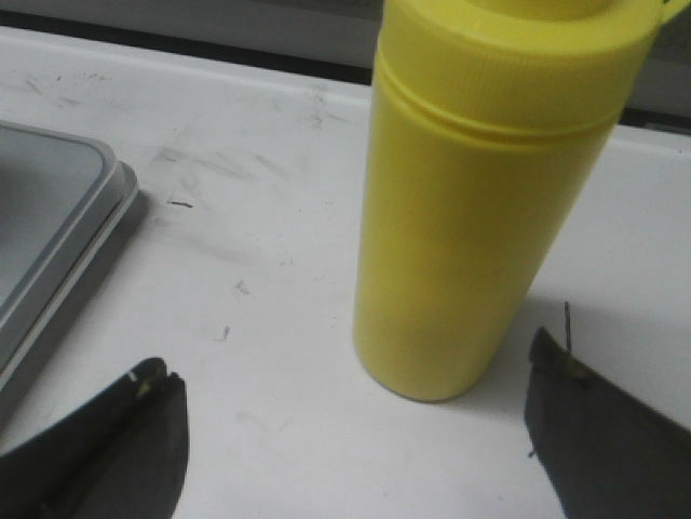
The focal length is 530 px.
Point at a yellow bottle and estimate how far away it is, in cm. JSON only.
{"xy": [500, 94], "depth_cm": 11.0}
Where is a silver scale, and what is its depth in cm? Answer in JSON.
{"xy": [66, 188], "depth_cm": 24.8}
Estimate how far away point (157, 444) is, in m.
0.10
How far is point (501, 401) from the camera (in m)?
0.23
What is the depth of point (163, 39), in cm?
39.2
